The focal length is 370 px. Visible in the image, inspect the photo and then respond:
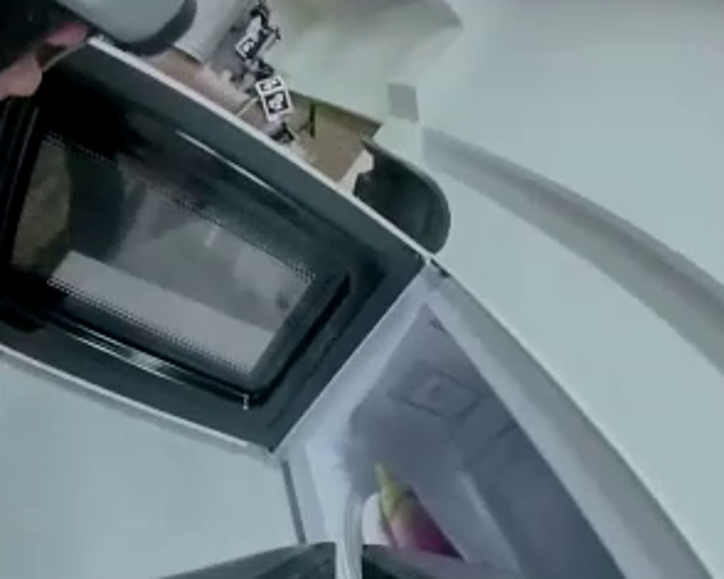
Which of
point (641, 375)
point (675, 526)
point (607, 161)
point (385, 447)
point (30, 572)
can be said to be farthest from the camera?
point (607, 161)

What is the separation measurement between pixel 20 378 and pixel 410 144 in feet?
8.19

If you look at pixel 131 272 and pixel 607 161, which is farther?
pixel 607 161

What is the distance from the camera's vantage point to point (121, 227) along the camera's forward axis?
24.3 cm

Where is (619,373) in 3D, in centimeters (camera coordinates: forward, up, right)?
(108.3, -24.8, 86.4)

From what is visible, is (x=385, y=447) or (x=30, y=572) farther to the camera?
(x=385, y=447)

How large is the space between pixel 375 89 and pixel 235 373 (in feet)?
10.07

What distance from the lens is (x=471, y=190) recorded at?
6.498 feet

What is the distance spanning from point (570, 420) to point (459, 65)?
2.63 meters

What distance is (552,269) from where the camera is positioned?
1437 mm

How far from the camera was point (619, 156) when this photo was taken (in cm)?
126.5

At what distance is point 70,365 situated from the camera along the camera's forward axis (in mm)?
263

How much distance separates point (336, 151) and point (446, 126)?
4.918 feet

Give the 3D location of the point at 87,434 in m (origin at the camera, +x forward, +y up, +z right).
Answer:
(0.246, -0.110, -0.226)

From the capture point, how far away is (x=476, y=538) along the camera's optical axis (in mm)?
367

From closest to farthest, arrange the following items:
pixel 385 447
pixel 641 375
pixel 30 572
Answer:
pixel 30 572, pixel 385 447, pixel 641 375

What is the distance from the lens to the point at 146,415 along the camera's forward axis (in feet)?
0.99

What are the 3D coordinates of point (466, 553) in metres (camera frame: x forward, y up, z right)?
(0.337, -0.286, 0.119)

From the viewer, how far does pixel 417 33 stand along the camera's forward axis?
2657 millimetres

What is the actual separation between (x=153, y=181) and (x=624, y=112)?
68.50 inches

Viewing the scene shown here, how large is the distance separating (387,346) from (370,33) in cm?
396.0

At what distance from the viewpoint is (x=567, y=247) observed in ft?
4.68
